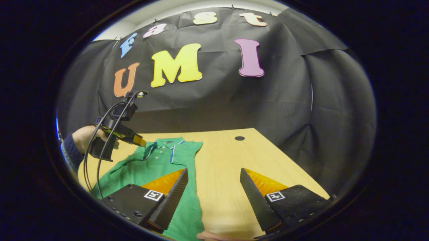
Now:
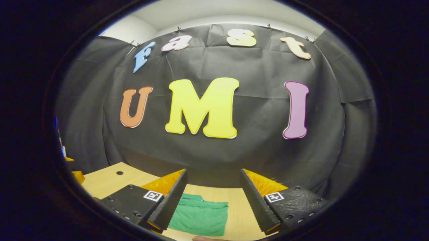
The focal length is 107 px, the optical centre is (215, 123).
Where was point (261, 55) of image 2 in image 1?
[220, 27]
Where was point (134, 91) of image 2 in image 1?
[124, 69]
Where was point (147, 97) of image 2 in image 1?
[135, 69]
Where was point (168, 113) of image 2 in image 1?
[152, 74]
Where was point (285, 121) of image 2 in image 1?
[239, 63]
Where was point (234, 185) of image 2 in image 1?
[210, 126]
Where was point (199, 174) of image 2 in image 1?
[180, 116]
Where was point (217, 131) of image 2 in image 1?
[187, 76]
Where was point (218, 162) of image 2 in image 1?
[192, 101]
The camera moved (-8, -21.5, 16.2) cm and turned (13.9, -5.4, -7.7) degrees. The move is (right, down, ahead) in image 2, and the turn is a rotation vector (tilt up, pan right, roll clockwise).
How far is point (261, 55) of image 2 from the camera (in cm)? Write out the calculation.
Match in image 1: (220, 27)
Lens distortion: too large to triangulate
Estimated depth ≈ 45.0 cm
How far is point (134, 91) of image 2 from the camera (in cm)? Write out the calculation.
Match in image 1: (124, 69)
Lens distortion: too large to triangulate
Estimated depth ≈ 54.8 cm
